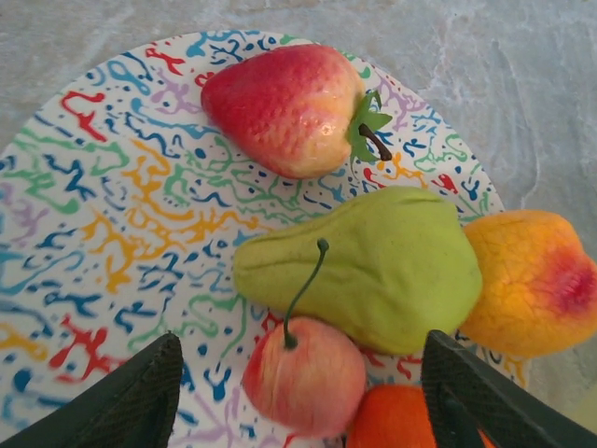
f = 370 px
**Question:** depth from camera for the point at column 125, row 151
In metres, please.
**Answer:** 0.16

**Question:** Given 0.062 metres, is the fruits at column 373, row 267 nearer the camera than that? (Y/N)
**Answer:** N

**Question:** Is the plate at column 103, row 233 more in the foreground than the pink apple at column 308, row 386? (Y/N)
**Answer:** N

**Question:** Kindly provide the distance between the plate at column 103, row 233 and the pink apple at column 308, row 386. In metres, please.
**Answer:** 0.10

**Question:** Estimate how far from the lens the point at column 290, row 108 is. In metres, please.
**Answer:** 0.14

**Question:** Estimate the camera's range to the point at column 192, row 264. In metres, please.
**Answer:** 0.16

